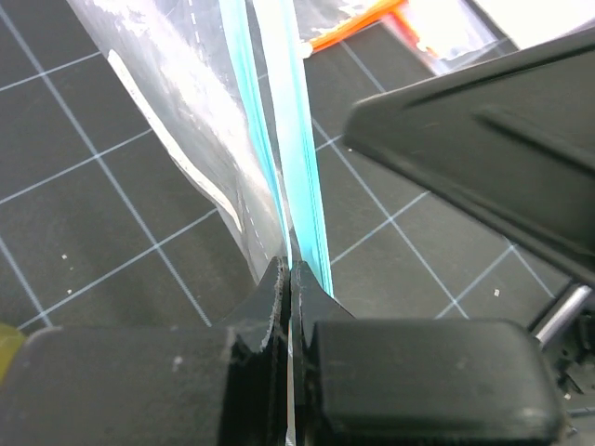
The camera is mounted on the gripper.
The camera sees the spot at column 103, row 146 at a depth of 35.2 cm.
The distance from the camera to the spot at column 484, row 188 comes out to 9.7 cm.
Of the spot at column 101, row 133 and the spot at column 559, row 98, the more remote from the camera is the spot at column 101, row 133.
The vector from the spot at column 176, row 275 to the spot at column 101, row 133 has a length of 16.1 cm.
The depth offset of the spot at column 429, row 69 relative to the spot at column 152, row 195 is 12.3 cm.
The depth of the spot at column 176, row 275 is 32.9 cm.
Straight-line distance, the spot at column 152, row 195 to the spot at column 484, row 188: 31.4 cm.
